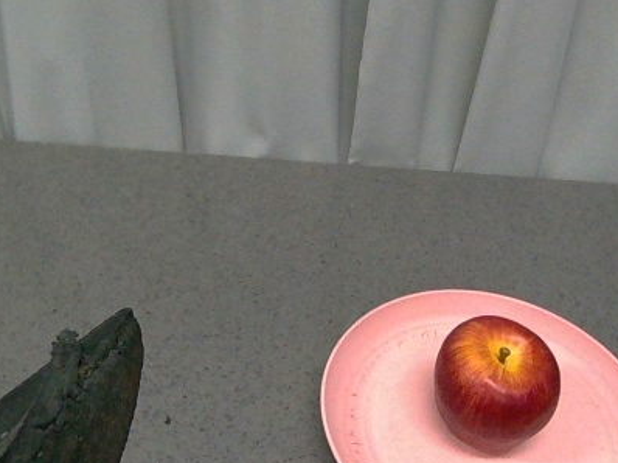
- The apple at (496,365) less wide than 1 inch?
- Nope
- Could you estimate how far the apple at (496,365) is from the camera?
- I'd say 0.38 metres.
